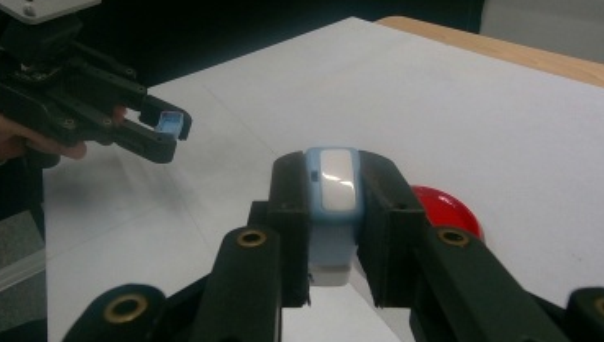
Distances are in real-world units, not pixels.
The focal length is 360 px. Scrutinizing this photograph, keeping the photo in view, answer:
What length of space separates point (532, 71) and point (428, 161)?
203 millimetres

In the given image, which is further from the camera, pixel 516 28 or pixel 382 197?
pixel 516 28

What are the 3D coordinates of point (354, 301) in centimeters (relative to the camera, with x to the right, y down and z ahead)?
(3.1, 7.7, 21.2)

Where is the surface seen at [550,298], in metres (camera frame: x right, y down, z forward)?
(0.137, 0.070, 0.198)

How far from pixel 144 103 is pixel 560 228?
307 mm

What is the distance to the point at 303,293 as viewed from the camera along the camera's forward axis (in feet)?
0.26

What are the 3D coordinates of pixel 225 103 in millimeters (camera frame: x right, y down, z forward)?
(-92, -81, 425)

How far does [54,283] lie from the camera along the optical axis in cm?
25.1

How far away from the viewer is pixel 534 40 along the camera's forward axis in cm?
147.7

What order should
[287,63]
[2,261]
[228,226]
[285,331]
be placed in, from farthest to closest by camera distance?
[2,261] → [287,63] → [228,226] → [285,331]

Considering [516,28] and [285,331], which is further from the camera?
[516,28]

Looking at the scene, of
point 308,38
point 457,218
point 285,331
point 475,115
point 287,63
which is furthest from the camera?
point 308,38

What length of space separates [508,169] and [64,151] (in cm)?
34.0

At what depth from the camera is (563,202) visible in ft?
0.81

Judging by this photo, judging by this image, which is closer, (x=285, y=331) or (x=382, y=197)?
(x=382, y=197)

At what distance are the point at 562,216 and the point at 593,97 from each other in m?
0.18

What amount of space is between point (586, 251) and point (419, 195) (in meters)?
0.10

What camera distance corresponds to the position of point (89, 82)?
263mm

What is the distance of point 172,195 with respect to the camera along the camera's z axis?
1.012ft

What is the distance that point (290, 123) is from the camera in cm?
37.2

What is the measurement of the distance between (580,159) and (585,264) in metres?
0.10

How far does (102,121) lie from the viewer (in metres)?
0.24

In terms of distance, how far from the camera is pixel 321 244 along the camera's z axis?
0.307 feet
